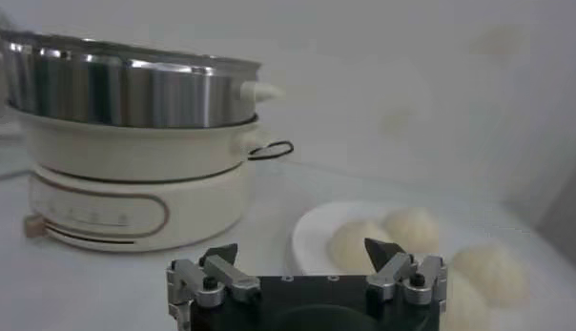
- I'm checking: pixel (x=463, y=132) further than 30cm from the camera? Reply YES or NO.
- YES
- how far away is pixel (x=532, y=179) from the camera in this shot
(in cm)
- I'd say 62cm.
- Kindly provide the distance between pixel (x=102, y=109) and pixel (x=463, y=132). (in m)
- Close to 0.64m.
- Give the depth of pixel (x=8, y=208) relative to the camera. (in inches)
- Looks like 13in.
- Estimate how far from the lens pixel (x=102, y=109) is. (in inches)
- Looks like 10in.
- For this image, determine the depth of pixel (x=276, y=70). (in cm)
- The depth is 72cm.
